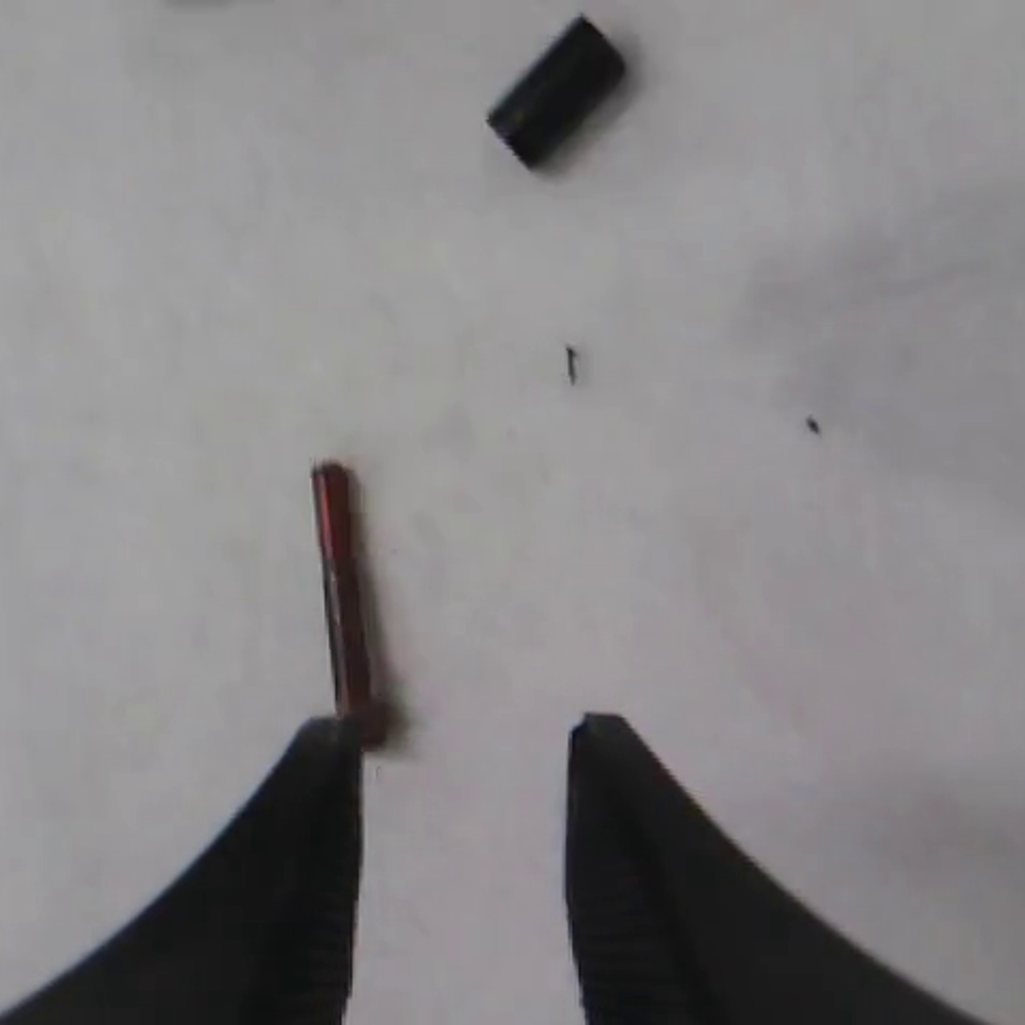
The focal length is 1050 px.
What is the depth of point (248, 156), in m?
0.288
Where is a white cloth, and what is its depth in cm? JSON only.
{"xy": [22, 321], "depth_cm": 31.8}
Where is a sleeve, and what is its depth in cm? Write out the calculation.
Pixel: (554, 90)
Edge pixels: (531, 68), (586, 119)
Span in the image = sqrt((586 - 531)**2 + (119 - 68)**2) = 75 px
True span ~ 1.7 cm
Depth = focal length * true span / span in the image = 1050 * 1.7 / 75 = 23.8 cm
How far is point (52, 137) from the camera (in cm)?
31.9
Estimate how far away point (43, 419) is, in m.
0.311
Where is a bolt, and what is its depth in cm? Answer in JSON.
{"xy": [342, 588], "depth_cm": 26.0}
